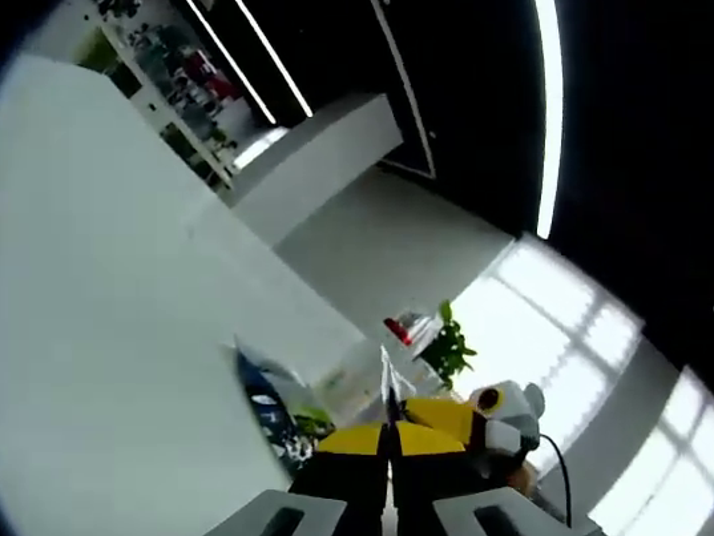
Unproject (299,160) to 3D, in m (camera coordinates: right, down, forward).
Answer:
(-0.569, -1.052, 2.579)

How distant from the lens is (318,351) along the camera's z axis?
0.484 metres

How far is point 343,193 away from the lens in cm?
399.2

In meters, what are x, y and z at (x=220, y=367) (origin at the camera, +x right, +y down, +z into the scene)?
(-0.108, 0.074, 0.191)

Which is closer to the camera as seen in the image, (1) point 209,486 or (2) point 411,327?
(1) point 209,486

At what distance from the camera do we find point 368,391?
0.311 metres

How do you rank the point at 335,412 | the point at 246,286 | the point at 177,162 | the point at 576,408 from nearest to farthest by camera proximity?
the point at 335,412, the point at 246,286, the point at 177,162, the point at 576,408

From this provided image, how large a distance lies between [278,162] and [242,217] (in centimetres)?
61.7

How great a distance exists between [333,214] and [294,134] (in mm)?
1320

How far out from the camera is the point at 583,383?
65.94 inches

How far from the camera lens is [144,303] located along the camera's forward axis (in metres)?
0.159

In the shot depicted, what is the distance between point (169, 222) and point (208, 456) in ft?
1.007

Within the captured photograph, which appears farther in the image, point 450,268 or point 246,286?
point 450,268

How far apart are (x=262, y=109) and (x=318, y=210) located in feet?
8.259

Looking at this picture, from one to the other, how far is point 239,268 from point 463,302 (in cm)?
240.7

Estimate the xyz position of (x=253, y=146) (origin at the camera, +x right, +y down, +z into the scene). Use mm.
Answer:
(-1995, -2314, 4766)

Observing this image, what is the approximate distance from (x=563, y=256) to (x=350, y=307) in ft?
7.630

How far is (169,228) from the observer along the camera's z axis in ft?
0.980

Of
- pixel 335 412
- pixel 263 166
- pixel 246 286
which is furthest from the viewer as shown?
pixel 263 166

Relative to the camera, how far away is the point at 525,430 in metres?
0.181

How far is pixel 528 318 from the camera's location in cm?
219.5

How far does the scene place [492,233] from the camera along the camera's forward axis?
2755mm

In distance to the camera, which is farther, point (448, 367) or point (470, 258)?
point (470, 258)
